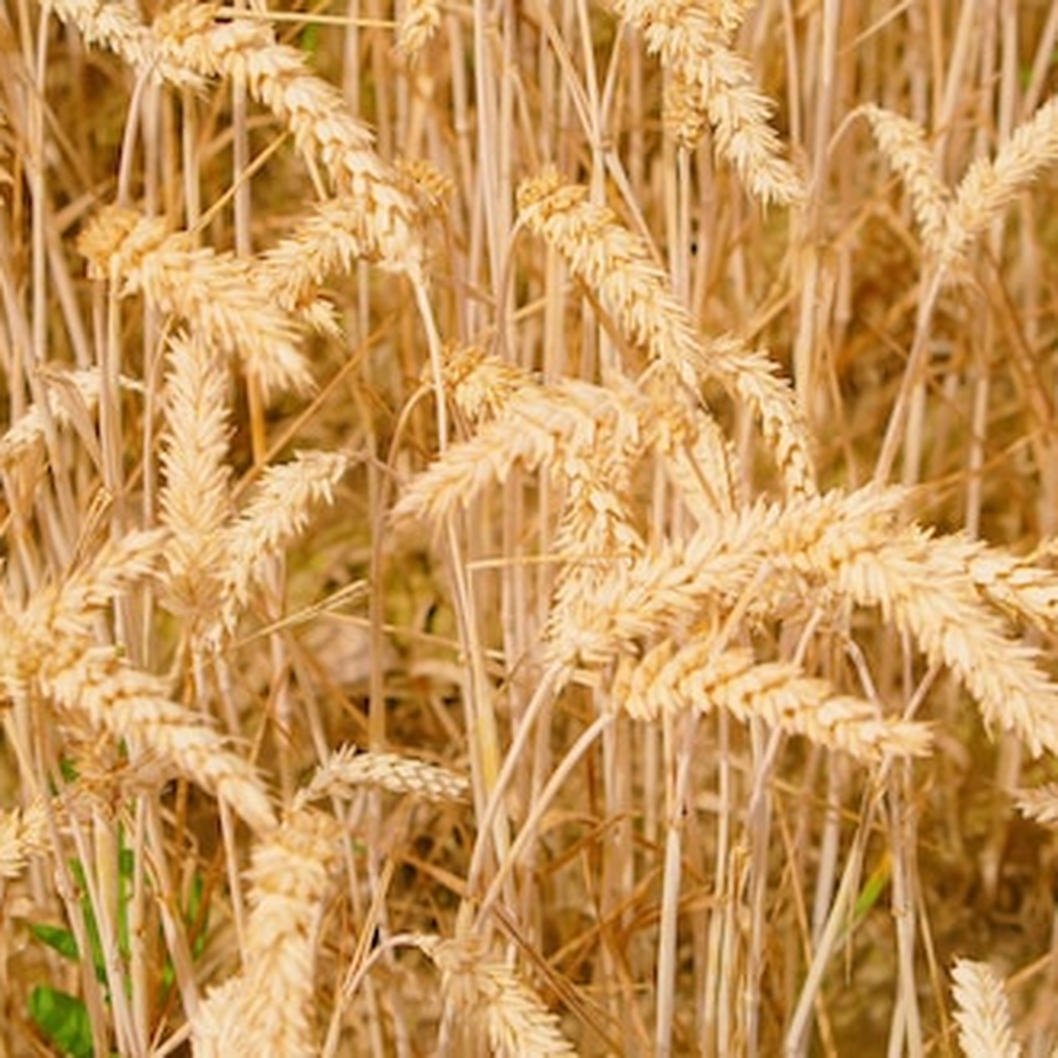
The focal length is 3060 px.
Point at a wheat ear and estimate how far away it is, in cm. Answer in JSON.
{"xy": [703, 572], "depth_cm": 67.1}
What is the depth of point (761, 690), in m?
0.656
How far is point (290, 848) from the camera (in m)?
0.633
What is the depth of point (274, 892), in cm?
62.8
